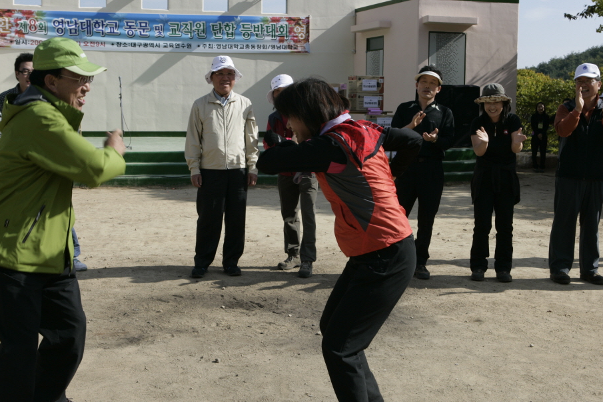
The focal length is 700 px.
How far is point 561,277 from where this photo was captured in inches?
263

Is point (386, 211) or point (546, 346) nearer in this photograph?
point (386, 211)

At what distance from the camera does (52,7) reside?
19.7m

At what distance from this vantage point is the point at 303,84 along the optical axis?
10.5 ft

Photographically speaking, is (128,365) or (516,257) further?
(516,257)

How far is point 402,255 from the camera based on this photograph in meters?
3.26

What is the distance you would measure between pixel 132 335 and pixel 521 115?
2009 cm

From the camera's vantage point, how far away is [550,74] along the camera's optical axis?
196 ft

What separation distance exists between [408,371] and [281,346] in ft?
3.09

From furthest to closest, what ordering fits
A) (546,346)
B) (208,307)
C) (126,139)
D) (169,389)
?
1. (126,139)
2. (208,307)
3. (546,346)
4. (169,389)

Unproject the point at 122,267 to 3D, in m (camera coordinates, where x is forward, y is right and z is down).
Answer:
(7.16, -1.83, 0.68)

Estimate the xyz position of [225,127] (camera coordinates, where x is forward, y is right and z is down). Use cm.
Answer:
(678, -73, -71)

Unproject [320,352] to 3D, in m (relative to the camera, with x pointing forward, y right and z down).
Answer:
(4.74, 0.13, 1.03)

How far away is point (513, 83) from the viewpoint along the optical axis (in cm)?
1990

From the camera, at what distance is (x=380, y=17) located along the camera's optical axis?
2032 cm

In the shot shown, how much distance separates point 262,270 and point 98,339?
2444 millimetres

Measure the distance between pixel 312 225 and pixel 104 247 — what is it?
8.72ft

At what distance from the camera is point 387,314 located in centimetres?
333

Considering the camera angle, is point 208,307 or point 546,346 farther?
point 208,307

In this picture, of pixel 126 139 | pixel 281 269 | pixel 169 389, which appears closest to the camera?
pixel 169 389

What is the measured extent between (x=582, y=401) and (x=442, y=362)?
917 millimetres

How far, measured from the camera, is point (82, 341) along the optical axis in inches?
138

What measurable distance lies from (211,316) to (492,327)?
2.20 m
